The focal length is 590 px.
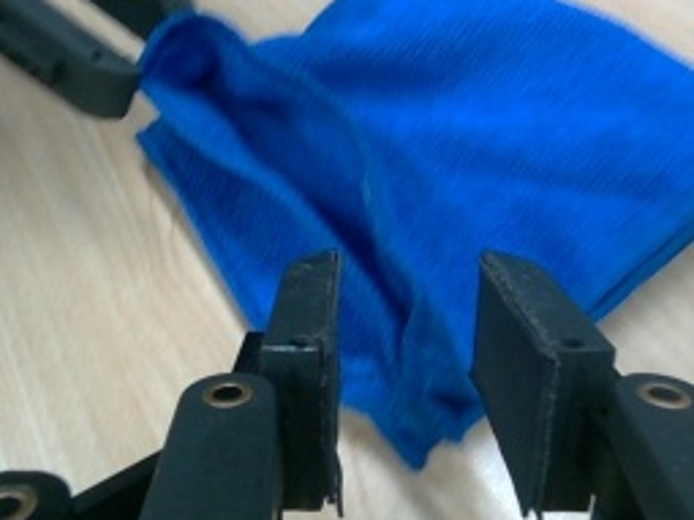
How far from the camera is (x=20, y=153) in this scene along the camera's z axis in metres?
0.228

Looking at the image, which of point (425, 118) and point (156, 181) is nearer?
point (425, 118)

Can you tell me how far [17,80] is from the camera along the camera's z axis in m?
0.256

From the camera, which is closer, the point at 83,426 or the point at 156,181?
the point at 83,426

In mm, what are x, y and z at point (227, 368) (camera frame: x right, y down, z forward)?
(-33, 30, 165)

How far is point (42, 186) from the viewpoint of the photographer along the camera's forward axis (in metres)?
0.217

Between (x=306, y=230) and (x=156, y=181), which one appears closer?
(x=306, y=230)

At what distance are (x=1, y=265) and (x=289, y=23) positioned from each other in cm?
14.8

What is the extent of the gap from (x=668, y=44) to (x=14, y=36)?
0.693 feet

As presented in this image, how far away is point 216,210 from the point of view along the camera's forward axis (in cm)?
18.7

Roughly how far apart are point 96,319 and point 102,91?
72 mm

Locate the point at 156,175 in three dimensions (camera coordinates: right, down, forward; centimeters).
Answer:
(-6.8, -3.0, 21.2)

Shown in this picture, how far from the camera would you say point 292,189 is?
0.579 feet

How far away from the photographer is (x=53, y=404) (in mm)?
166

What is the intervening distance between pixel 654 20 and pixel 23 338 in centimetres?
24.8

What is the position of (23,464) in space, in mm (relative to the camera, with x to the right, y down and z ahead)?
(-86, 54, 157)

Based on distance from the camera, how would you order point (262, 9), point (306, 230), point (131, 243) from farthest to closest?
point (262, 9) > point (131, 243) > point (306, 230)

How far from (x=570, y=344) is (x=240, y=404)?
4.0 centimetres

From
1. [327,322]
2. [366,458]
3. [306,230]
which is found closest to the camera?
[327,322]

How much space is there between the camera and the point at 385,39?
19.0 centimetres

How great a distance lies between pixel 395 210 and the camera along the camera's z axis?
16.9 cm

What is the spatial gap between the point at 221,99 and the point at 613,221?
0.122 m

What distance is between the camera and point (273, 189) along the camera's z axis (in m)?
0.175
